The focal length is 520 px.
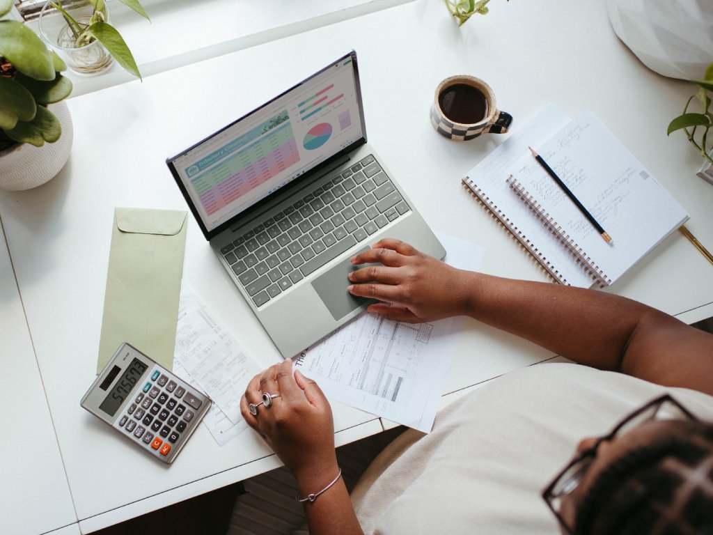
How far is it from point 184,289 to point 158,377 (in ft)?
0.47

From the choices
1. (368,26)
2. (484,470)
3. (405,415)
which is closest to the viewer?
(484,470)

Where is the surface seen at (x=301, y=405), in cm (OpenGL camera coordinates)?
(-8, -20, -76)

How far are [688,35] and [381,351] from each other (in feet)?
2.44

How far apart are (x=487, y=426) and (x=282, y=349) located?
322 mm

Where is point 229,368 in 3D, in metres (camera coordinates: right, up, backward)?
(-0.20, -0.16, -0.81)

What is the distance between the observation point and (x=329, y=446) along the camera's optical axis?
77 centimetres

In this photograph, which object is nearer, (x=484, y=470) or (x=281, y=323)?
(x=484, y=470)

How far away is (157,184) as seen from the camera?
2.86 ft

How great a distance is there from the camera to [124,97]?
91 cm

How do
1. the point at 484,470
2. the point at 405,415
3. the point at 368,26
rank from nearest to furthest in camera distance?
the point at 484,470, the point at 405,415, the point at 368,26

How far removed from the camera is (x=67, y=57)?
90cm

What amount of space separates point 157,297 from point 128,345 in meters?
0.09

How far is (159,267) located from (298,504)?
54 centimetres

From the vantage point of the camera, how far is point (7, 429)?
76cm

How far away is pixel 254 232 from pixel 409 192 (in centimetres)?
28

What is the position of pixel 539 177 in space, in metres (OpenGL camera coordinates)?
(0.32, 0.16, -0.91)

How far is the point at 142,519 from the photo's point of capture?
1229 millimetres

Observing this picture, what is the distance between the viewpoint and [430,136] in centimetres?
93

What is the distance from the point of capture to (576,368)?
29.3 inches

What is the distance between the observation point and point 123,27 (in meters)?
0.97

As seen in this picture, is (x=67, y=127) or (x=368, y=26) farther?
(x=368, y=26)

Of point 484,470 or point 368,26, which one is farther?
point 368,26
